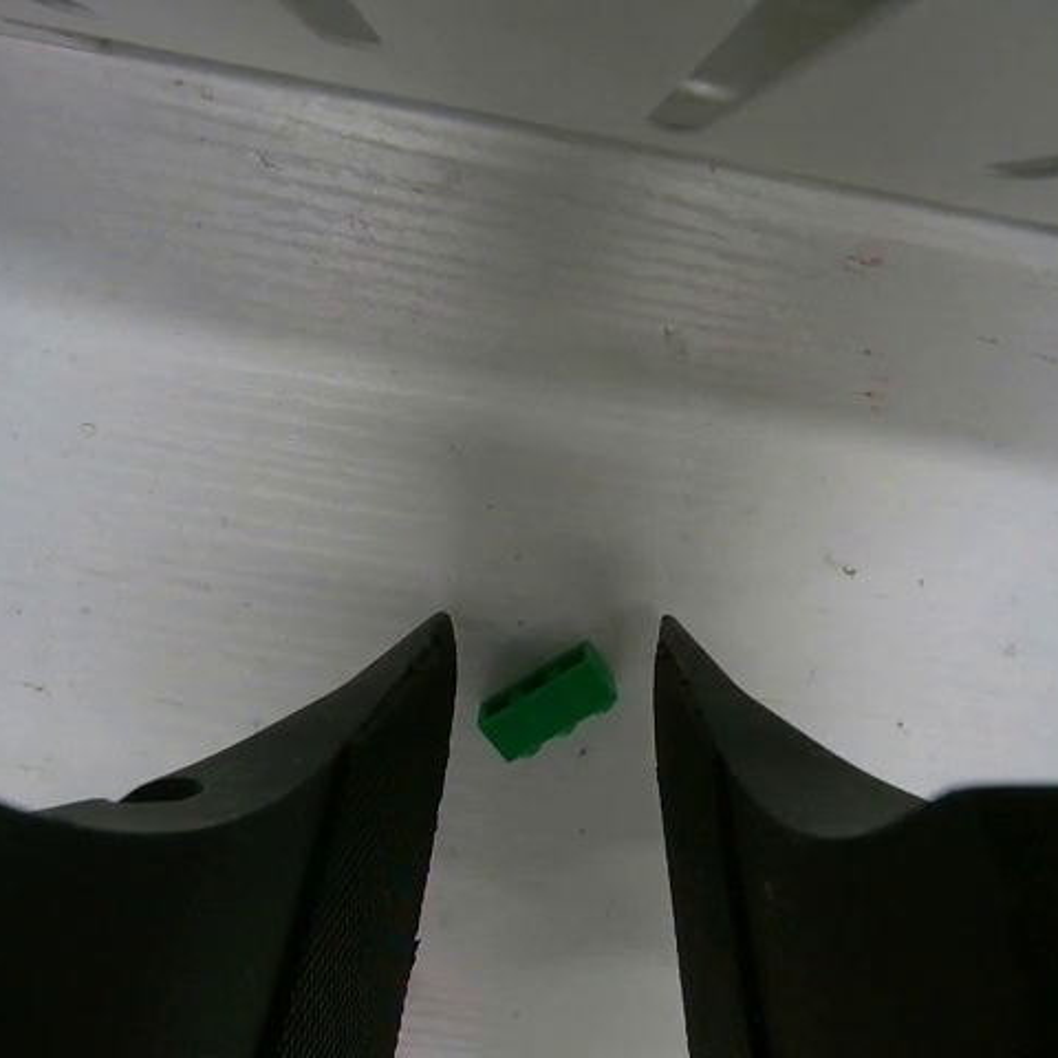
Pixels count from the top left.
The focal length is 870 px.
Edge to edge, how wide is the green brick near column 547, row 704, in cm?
approximately 1.3cm
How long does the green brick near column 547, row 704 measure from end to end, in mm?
approximately 24mm
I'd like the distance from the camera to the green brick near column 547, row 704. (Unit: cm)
approximately 15.2cm
